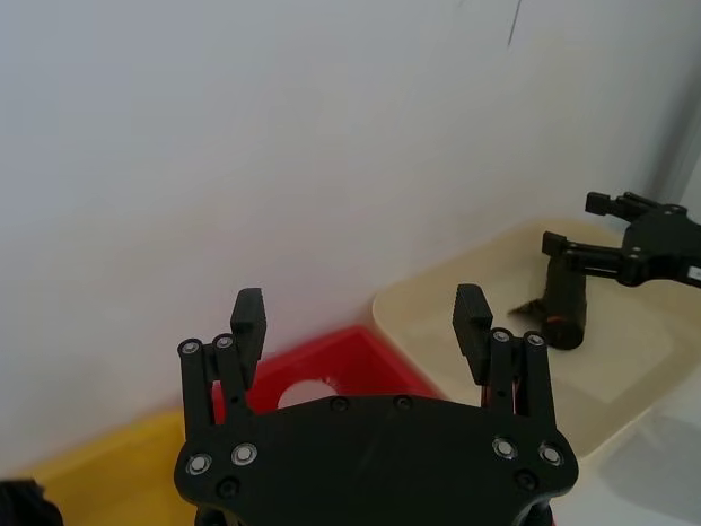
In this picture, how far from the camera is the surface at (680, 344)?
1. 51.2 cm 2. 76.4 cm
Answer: 1
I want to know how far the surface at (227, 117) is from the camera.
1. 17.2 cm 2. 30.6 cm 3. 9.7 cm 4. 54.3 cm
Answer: 2
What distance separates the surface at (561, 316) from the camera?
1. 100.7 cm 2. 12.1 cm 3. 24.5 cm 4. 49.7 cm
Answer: 4
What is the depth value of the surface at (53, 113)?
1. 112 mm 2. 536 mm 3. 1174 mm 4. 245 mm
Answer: 4
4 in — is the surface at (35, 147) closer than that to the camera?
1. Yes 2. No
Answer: 2
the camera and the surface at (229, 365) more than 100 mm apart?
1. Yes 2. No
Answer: 1
